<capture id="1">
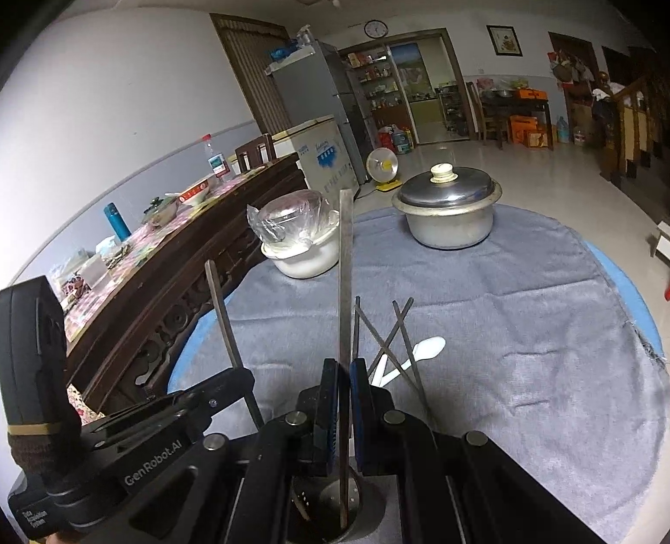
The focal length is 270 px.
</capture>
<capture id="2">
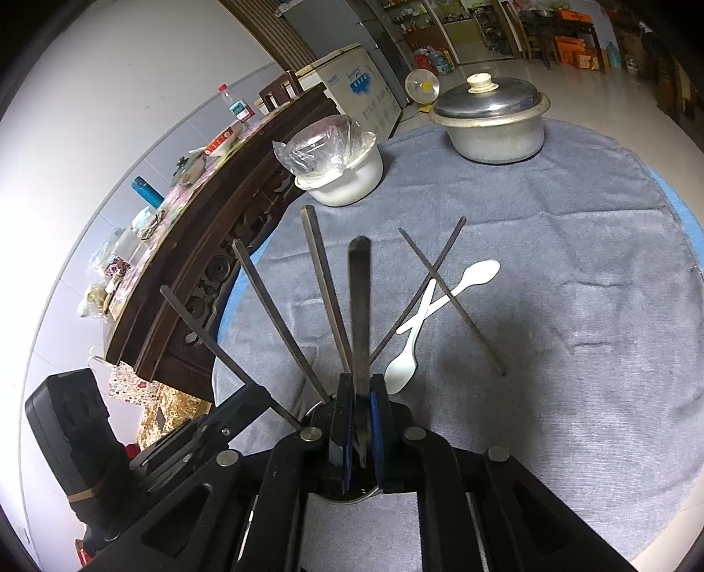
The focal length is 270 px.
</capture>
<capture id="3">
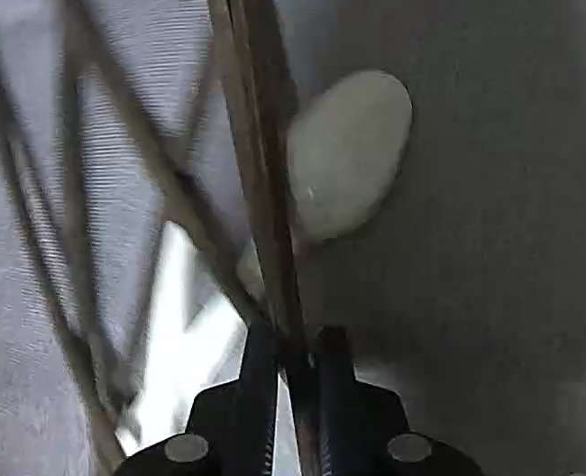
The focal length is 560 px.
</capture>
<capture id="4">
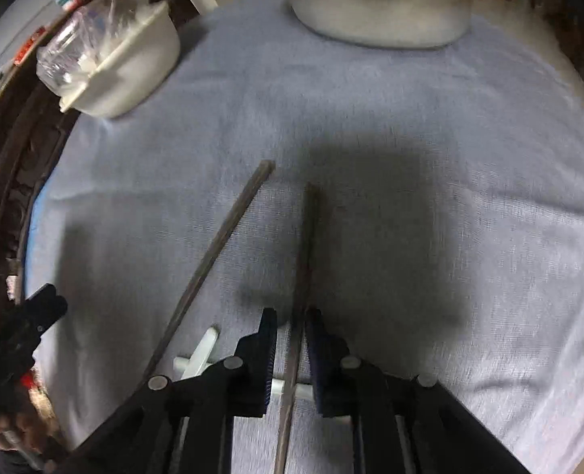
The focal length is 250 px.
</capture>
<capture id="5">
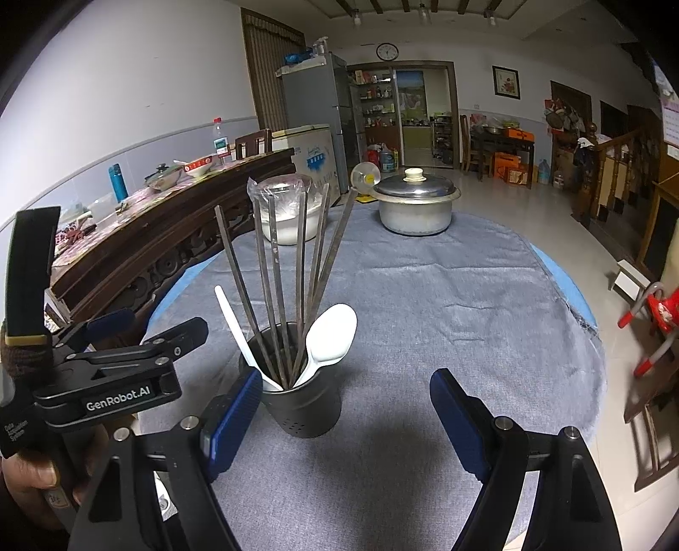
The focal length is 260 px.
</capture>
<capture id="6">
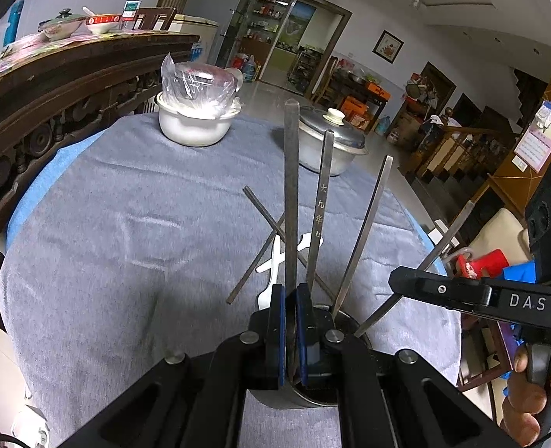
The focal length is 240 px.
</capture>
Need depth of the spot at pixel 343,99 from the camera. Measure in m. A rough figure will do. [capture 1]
approx. 2.6 meters
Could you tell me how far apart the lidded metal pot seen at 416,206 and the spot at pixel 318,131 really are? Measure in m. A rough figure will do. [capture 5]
approx. 2.1 meters
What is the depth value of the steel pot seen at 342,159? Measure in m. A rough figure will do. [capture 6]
approx. 0.5 meters
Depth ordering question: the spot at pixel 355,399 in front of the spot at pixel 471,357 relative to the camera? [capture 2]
yes
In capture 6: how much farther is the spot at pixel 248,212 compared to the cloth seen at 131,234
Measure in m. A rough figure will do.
approx. 0.1 meters
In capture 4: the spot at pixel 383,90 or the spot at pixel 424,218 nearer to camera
the spot at pixel 424,218
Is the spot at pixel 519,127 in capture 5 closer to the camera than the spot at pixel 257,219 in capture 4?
no
